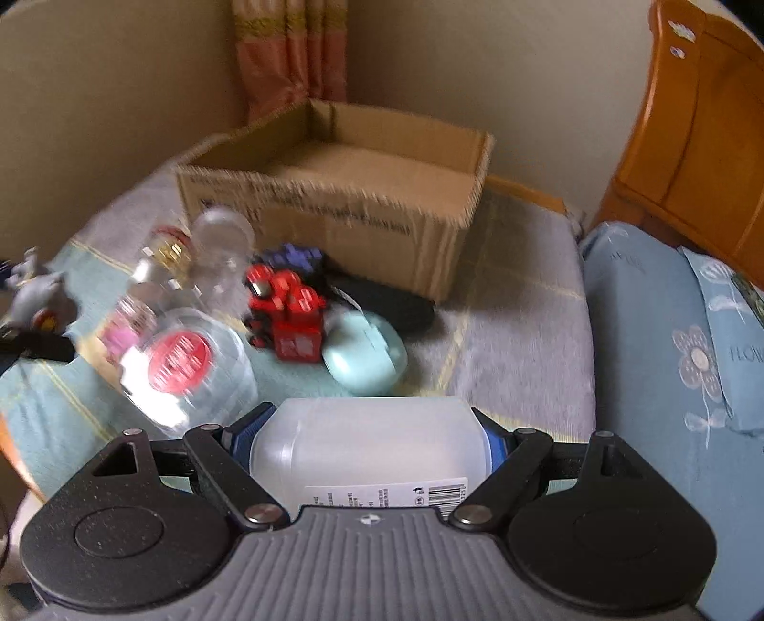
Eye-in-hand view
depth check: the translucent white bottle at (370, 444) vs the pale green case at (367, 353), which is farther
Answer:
pale green case
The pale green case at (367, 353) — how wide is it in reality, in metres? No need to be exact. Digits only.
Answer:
0.05
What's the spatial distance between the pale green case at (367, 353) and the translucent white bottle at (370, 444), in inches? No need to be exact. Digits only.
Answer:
5
